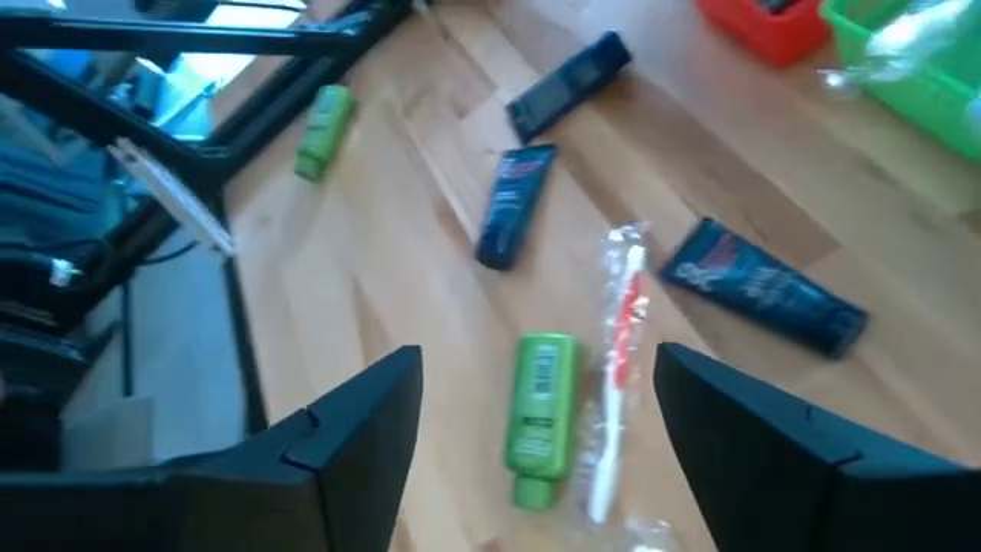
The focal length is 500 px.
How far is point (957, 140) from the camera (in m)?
0.247
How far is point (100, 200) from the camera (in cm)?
235.9
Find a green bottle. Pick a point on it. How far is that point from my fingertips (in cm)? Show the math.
Where the fingertips would meet: at (548, 361), depth ≈ 10.9 cm
Green bottle: at (537, 417), depth ≈ 28.0 cm
Forward = object depth − fingertip depth = 28.0 − 10.9 = 17.1 cm
Right of the fingertips ≈ 1.0 cm
Down from the fingertips ≈ 6.1 cm
Distance = √(forward² + right² + down²) = √(17.1² + 1.0² + 6.1²) = 18.2 cm
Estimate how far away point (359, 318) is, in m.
0.404
